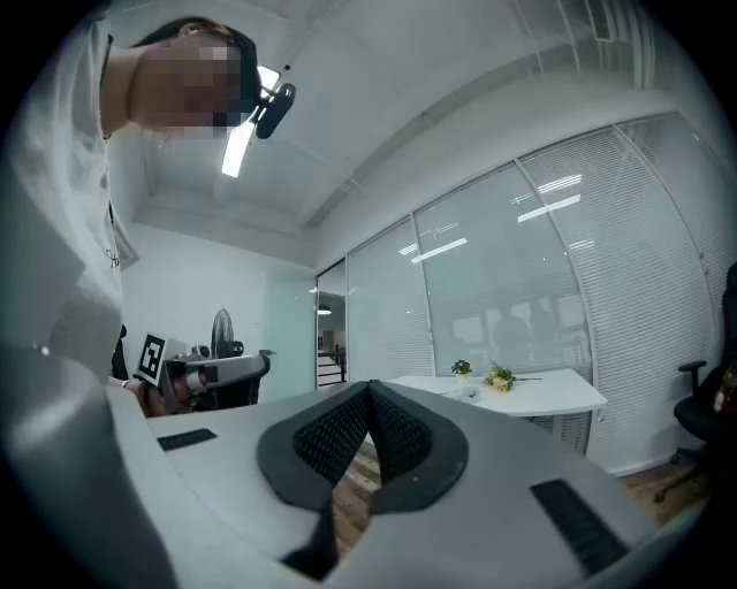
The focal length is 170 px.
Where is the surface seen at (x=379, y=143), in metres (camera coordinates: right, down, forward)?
(0.102, -1.856, 1.691)

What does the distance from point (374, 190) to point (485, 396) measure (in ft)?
8.05

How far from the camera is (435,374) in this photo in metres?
1.25

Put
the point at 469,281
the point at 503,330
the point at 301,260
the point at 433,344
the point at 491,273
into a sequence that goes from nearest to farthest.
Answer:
1. the point at 503,330
2. the point at 491,273
3. the point at 469,281
4. the point at 433,344
5. the point at 301,260

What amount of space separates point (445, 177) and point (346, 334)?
203.4 centimetres

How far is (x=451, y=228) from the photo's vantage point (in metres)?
1.33

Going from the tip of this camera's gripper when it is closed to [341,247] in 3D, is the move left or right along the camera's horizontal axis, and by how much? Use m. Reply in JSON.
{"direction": "left", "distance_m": 0.424}

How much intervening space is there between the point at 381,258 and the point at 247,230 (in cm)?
217.4

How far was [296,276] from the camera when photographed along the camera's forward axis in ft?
8.91

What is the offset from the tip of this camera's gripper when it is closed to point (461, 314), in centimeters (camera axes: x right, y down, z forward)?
(67.1, 7.5, 109.0)

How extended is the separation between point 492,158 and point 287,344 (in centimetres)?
319.7

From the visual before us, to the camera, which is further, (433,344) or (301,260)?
(301,260)

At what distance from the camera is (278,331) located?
90.42 inches

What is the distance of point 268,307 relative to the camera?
2285 millimetres

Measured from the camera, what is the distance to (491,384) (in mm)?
765

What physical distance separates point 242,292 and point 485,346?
2.77 m

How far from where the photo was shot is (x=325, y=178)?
218.9 cm

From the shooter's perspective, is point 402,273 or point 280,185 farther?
point 280,185

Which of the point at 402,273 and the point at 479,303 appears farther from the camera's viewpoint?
the point at 402,273

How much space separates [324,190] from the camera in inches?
90.78

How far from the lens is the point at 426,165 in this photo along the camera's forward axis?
157.4cm

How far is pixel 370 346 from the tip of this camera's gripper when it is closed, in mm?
1754

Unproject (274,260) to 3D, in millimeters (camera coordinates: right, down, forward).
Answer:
(-1519, -580, 2515)

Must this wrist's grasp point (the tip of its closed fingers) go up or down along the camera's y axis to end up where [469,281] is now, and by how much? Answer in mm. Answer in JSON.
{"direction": "up", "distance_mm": 171}

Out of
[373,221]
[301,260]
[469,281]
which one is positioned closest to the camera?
[469,281]

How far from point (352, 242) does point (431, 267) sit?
123.9cm

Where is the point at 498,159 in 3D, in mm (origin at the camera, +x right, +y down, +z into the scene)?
(1065, -1159, 1034)
